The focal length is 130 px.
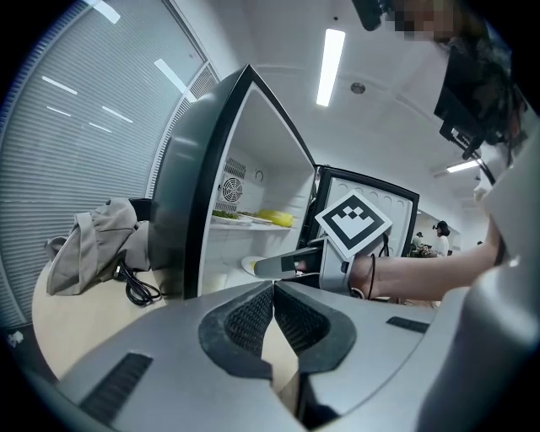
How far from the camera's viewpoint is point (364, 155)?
2.317 m

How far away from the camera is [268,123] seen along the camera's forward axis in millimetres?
236

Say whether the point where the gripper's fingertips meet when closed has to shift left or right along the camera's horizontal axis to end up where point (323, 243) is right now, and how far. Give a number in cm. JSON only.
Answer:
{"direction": "right", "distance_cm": 5.4}

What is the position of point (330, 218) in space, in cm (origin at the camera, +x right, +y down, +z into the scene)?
(7.0, 0.3, 14.3)

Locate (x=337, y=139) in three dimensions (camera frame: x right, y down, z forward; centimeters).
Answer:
(149.4, -173.6, 241.4)

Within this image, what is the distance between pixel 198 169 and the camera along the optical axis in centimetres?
13.4

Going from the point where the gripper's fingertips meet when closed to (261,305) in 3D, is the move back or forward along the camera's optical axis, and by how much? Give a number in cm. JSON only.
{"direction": "back", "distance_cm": 2.7}

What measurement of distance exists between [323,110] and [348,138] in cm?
88.6

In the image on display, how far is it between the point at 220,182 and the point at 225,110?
0.880ft

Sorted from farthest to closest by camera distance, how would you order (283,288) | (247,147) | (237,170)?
(237,170), (247,147), (283,288)

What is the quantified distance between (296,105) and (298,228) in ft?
10.888

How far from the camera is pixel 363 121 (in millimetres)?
2124

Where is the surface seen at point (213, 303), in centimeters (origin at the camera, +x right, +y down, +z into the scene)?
(-3.6, 5.4, 6.6)

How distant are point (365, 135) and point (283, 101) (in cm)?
204.6

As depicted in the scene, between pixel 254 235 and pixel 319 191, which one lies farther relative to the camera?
pixel 254 235

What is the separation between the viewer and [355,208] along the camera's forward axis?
0.435 ft

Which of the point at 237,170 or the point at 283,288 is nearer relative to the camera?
the point at 283,288

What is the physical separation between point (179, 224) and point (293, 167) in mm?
420

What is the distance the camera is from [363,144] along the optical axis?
89.70 inches

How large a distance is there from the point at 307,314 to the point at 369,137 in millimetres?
3590

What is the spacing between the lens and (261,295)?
0.084m

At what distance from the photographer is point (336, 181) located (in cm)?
42.6

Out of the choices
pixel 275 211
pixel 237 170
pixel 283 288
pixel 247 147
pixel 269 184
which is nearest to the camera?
pixel 283 288

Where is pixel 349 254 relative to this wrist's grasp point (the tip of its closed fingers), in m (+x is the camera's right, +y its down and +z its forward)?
(0.071, -0.016, 0.004)

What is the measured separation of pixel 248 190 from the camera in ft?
1.590

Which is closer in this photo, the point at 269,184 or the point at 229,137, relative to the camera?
the point at 229,137

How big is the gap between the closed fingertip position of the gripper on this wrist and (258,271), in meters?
0.086
